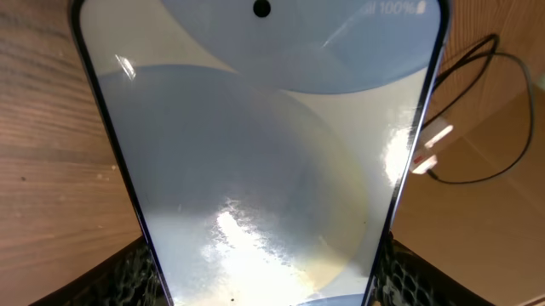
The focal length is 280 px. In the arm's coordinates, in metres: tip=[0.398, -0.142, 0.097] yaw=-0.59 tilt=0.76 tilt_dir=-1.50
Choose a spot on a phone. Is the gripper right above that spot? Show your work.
Phone: at (261, 93)
Where the gripper would land: (270, 251)
Gap right in the picture ~ 0.009 m, ignoring height (the point only appears left of the landing spot because of the viewpoint)
Gap up in the picture ~ 0.054 m
Picture right, in the arm's axes = (cos(yaw), sin(yaw)) = (cos(-0.59), sin(-0.59)) = (0.831, -0.556)
Picture up, in the arm's axes = (-sin(yaw), cos(yaw)) = (0.556, 0.831)
Move = gap right * picture right + gap up * picture up = 0.009 * (0.831, -0.556) + 0.054 * (0.556, 0.831) = (0.038, 0.040) m
Target = tip + move = (0.398, -0.142) + (0.038, 0.040) = (0.436, -0.102) m
Length of the move = sqrt(0.038**2 + 0.040**2) = 0.055 m
Lined up (within 0.02 m)? 0.055 >= 0.02, so no
